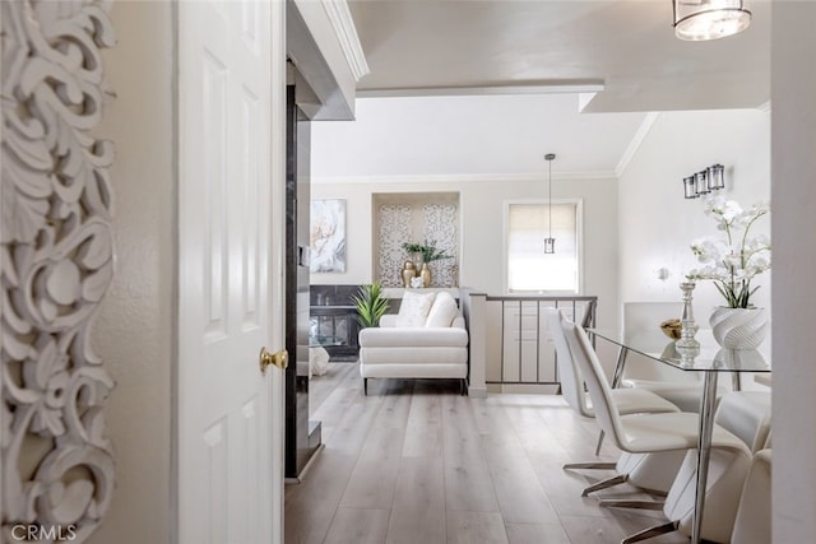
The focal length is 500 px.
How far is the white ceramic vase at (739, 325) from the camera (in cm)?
236.5
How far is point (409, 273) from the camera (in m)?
7.508
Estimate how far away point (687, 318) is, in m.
2.473
